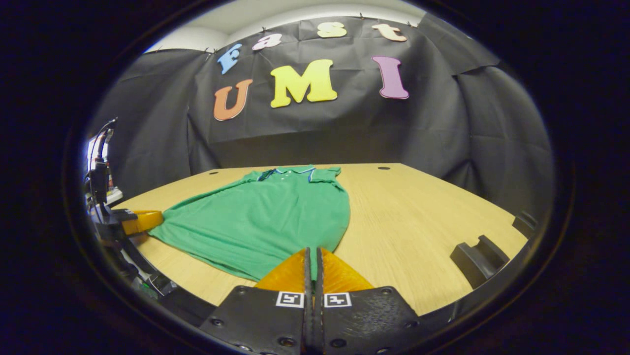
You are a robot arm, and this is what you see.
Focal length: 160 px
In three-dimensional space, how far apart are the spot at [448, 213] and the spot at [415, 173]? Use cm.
34.2 cm

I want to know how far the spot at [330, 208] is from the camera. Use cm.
29.7 cm

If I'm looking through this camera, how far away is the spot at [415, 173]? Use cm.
52.0 cm

